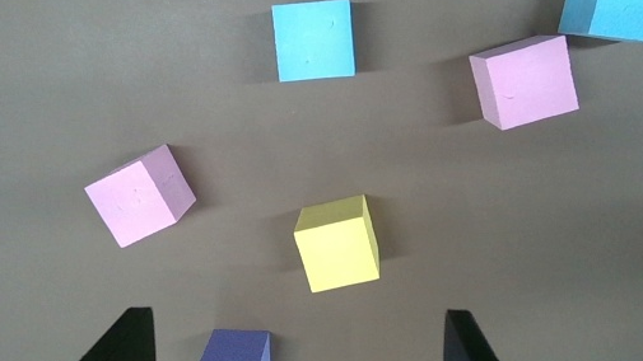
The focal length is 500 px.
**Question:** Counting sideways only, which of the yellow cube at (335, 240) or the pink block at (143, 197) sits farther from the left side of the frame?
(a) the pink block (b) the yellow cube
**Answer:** b

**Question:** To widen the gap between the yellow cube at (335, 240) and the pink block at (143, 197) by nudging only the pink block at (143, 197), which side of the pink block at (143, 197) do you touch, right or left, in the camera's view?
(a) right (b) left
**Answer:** a

